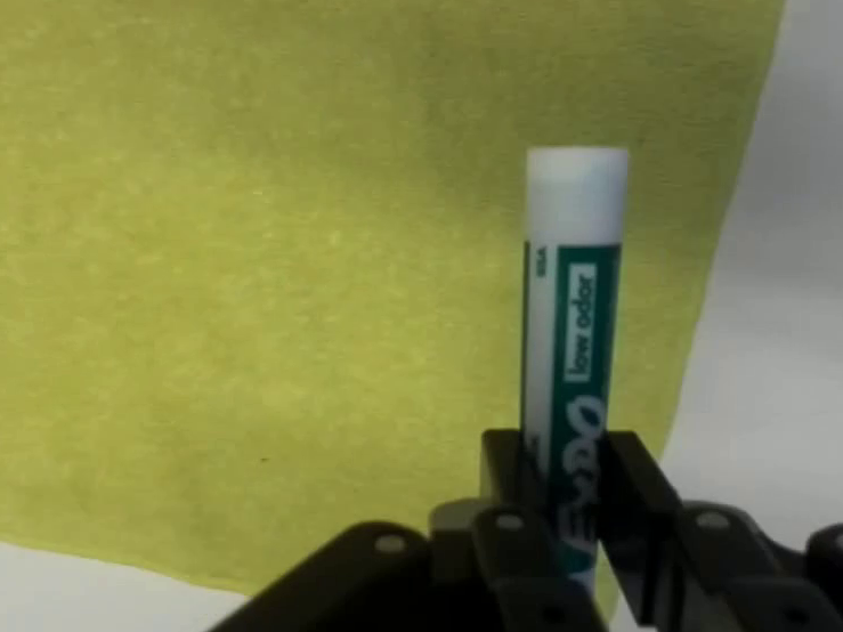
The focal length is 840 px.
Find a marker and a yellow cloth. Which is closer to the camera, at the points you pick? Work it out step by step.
Marker: pixel (577, 175), depth ≈ 14.8 cm
Yellow cloth: pixel (147, 297), depth ≈ 28.9 cm
Depths: 14.8 < 28.9
Closer: marker
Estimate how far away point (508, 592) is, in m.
0.102
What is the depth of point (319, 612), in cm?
10.4
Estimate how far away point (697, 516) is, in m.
0.131
